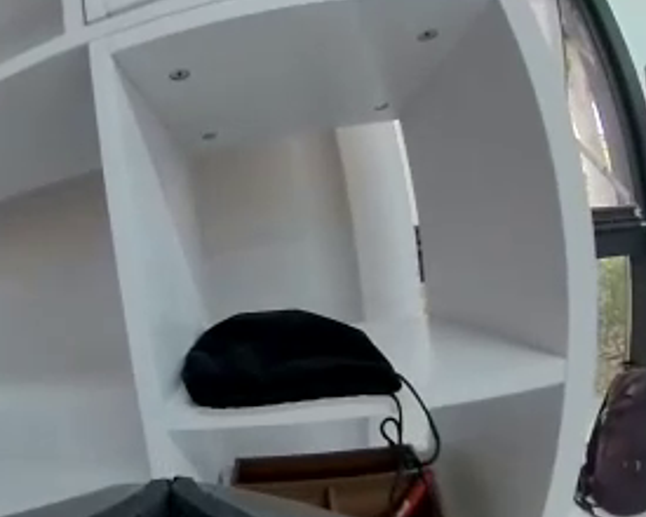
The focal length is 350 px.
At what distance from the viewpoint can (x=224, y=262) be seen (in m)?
0.510

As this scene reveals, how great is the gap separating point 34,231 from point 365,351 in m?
0.557

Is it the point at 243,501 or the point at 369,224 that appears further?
the point at 369,224

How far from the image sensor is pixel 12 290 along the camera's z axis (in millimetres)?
446

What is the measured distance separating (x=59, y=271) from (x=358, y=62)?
1.687ft

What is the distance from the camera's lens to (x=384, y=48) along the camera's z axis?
0.270 meters

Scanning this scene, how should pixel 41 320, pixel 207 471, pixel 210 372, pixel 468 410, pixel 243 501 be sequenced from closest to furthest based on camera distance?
pixel 243 501 < pixel 210 372 < pixel 207 471 < pixel 468 410 < pixel 41 320

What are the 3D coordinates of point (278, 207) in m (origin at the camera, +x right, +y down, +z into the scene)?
(-0.062, -0.074, 0.522)

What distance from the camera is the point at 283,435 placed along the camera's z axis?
52.1 cm

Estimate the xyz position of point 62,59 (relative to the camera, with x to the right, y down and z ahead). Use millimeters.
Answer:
(-161, -144, 183)

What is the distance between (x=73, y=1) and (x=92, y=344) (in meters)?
0.483

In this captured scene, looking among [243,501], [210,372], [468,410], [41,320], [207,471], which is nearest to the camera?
[243,501]

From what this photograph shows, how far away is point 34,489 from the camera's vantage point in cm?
34.8

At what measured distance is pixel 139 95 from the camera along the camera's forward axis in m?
0.229

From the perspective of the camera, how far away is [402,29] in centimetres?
24.7

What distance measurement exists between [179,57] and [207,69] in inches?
1.04

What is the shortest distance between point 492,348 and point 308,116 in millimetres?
271

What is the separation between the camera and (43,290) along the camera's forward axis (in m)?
0.458

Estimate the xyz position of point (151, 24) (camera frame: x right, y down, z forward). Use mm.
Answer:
(-93, -150, 186)

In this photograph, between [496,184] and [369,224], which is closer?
[496,184]

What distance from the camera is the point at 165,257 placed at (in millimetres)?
237

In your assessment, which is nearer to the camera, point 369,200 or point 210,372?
point 210,372

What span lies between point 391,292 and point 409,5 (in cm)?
37.7
